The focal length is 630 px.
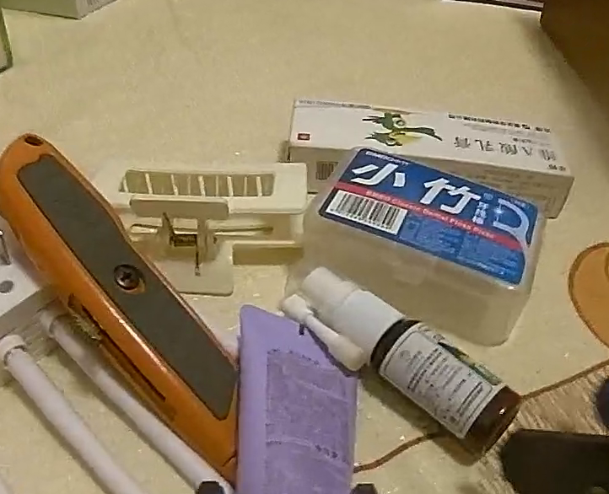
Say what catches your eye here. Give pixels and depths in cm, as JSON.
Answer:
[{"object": "orange knife", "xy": [132, 307], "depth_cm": 18.6}, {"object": "purple tube", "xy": [293, 455], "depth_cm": 16.4}]

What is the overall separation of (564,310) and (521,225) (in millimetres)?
42

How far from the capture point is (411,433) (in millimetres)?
195

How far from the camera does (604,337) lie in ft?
0.746

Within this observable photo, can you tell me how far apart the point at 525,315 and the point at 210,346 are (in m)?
0.123

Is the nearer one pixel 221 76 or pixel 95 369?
pixel 95 369

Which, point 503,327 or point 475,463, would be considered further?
point 503,327

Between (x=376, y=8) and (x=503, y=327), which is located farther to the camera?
(x=376, y=8)

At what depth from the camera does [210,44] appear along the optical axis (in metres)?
0.385

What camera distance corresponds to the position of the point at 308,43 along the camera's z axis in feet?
1.276

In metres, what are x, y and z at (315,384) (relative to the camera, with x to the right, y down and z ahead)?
(0.003, 0.042, 0.189)

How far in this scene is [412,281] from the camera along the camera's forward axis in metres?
0.221

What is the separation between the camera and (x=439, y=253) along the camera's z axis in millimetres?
213

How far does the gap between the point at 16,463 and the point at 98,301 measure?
6.2 cm

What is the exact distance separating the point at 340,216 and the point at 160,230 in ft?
0.215

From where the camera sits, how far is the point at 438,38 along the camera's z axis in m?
0.406

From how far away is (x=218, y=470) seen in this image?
0.584 ft

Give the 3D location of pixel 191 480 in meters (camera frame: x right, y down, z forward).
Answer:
(-0.034, 0.070, 0.179)
